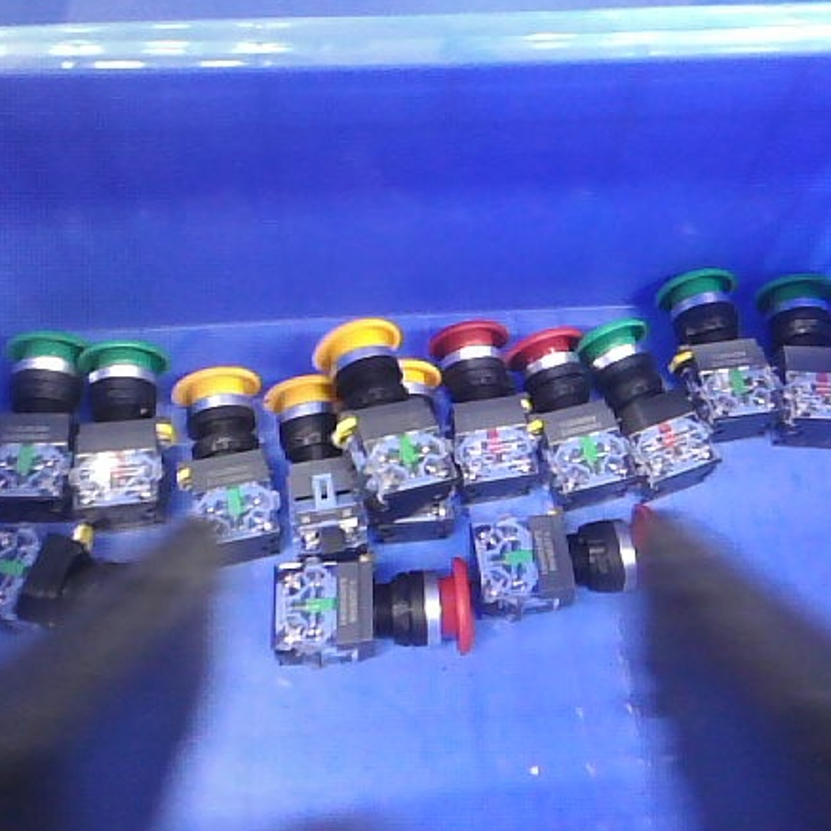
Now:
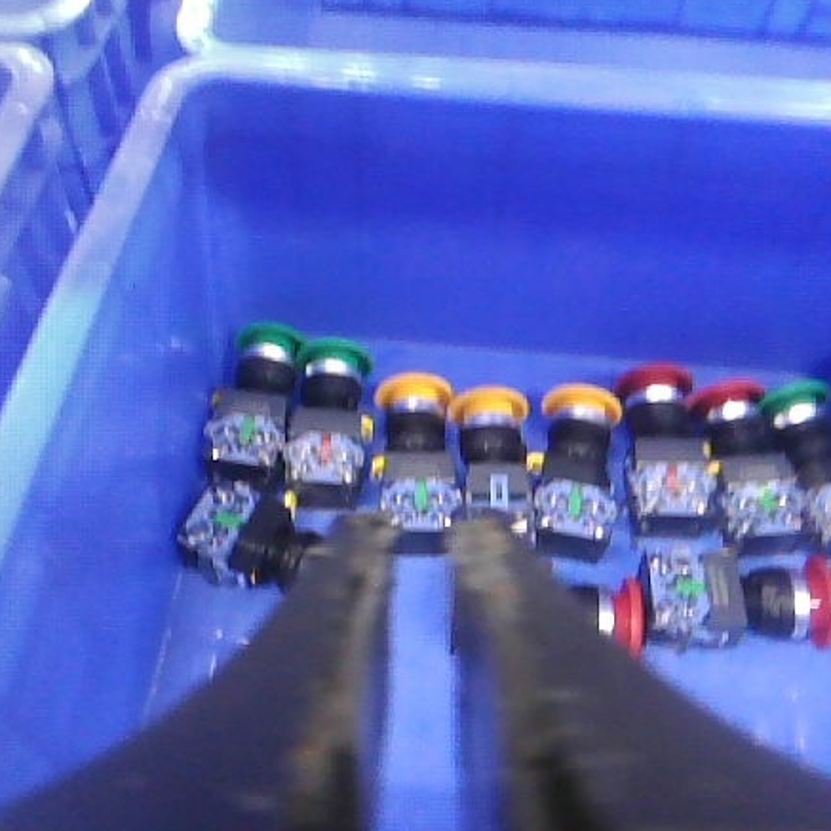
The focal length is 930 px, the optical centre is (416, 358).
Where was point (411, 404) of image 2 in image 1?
[213, 401]
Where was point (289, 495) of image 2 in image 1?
[81, 526]
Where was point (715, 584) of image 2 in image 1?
[543, 550]
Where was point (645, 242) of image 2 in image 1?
[439, 196]
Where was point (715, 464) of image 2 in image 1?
[536, 422]
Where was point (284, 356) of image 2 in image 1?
[63, 366]
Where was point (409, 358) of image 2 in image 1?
[212, 343]
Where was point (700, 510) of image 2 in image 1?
[524, 471]
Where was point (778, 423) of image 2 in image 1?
[598, 364]
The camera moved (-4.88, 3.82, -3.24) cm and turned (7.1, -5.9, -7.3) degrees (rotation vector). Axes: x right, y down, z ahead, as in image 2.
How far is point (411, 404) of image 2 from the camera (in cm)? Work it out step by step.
In image 1: (213, 401)
Lens distortion: small
With the camera's turn undone = (213, 401) rotated by (-7.1, 5.9, 7.3) degrees = (298, 496)
Shift in x = 298 - 411 = -113 px
Pixels from centre = 298 - 416 = -118 px
Depth = (focal length * move right - pixels from centre * move ahead) / shift = (930 * (-4.88) - (-118) * (-3.24)) / (-113) = (-4538.4 - 382.32) / (-113) = -4920.72 / (-113) = 43.5 cm
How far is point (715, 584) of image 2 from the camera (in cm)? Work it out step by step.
In image 1: (543, 550)
Lens distortion: small
With the camera's turn undone = (543, 550) rotated by (-7.1, 5.9, 7.3) degrees = (614, 701)
Shift in y = 701 - 584 = 117 px
Pixels from centre = 701 - 358 = 343 px
Depth = (focal length * move down - pixels from centre * move ahead) / shift = (930 * 3.82 - 343 * (-3.24)) / 117 = (3552.6 - (-1111.32)) / 117 = 4663.92 / 117 = 39.9 cm
